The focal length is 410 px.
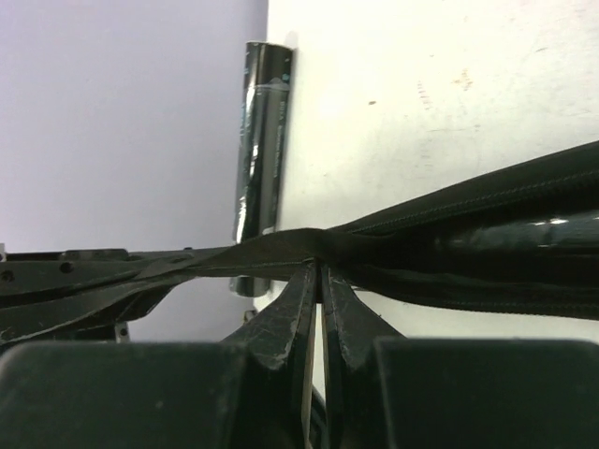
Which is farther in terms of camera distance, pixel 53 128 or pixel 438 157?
pixel 53 128

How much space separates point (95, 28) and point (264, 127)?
1.014 feet

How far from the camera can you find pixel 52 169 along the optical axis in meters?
0.672

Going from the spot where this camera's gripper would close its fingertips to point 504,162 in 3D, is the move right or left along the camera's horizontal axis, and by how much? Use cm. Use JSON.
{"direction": "right", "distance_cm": 12.1}

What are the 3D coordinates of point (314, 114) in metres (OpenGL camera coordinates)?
(0.020, 0.144, -0.530)

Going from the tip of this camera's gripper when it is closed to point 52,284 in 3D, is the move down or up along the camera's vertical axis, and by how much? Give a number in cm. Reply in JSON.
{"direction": "down", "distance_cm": 2.2}

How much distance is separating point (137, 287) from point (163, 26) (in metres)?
0.542

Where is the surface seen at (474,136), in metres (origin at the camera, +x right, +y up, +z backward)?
(0.119, 0.060, -0.269)

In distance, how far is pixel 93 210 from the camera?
2.325ft

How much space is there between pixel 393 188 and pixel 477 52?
0.427 feet

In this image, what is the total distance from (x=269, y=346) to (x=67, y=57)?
0.717m

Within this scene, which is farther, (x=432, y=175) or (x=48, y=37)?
(x=48, y=37)

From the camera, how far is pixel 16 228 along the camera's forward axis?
2.225ft

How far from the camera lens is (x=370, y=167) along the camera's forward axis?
0.396 meters

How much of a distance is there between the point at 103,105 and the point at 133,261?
0.475 metres

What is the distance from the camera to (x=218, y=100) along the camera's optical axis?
0.733 m

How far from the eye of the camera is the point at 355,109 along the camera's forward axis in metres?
0.429

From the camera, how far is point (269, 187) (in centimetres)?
64.3

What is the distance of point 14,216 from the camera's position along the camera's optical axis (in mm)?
672

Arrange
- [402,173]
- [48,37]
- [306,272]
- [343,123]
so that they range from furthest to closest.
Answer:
[48,37] → [343,123] → [402,173] → [306,272]

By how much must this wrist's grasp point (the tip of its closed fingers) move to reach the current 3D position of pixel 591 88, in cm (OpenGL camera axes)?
(14.1, 8.7, -4.5)

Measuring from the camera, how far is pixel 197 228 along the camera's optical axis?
0.781 m

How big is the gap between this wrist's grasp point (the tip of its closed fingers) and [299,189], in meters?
0.431

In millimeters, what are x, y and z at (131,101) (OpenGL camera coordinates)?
(-275, 203, -685)

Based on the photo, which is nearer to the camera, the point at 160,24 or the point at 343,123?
the point at 343,123

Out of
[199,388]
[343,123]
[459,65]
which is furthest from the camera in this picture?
[343,123]

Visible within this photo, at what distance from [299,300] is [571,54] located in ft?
0.679
